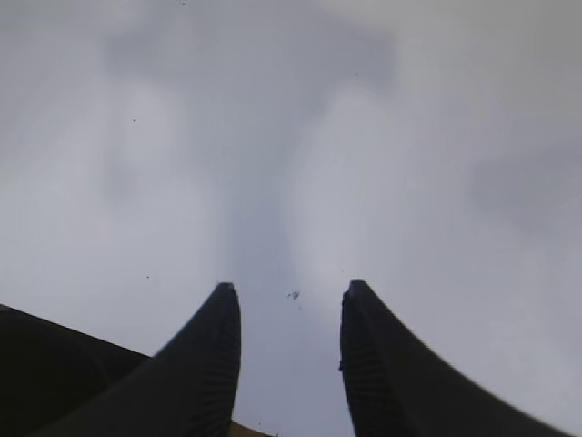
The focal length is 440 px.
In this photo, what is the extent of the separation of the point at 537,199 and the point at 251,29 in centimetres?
20.3

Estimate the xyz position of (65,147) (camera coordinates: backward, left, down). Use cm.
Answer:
(-27.2, 13.8, -3.2)

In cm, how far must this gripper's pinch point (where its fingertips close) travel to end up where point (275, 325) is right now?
18.0

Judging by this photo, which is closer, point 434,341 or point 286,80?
point 286,80

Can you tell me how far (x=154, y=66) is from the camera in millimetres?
265

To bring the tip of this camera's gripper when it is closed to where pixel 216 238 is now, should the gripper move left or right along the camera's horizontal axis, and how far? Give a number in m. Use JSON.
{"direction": "left", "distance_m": 0.047}

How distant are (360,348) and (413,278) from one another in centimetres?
20.3

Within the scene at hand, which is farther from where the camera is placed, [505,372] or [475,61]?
[505,372]

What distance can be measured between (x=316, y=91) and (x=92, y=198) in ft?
0.501

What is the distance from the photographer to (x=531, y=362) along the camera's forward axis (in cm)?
29.7

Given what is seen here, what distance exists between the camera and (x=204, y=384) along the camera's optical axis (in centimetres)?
7.4

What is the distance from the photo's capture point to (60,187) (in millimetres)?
276

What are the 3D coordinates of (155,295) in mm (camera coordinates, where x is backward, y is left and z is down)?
(-287, 88, 60)

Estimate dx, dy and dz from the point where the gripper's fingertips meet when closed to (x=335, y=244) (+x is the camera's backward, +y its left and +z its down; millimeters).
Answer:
(-162, -28, 2)

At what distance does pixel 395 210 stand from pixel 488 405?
21.8 centimetres

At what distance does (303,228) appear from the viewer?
28.1 centimetres

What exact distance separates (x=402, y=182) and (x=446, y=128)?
41 mm

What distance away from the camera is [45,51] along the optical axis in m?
0.264

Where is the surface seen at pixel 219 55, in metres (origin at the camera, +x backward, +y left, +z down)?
(-0.264, 0.043, -0.086)

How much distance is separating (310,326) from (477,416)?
0.235 meters

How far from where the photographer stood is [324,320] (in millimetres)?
291

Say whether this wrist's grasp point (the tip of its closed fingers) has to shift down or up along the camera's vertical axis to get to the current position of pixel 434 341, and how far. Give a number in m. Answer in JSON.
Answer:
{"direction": "down", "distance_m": 0.066}

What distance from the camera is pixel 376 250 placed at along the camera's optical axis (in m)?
0.284

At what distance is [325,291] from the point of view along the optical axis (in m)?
0.288
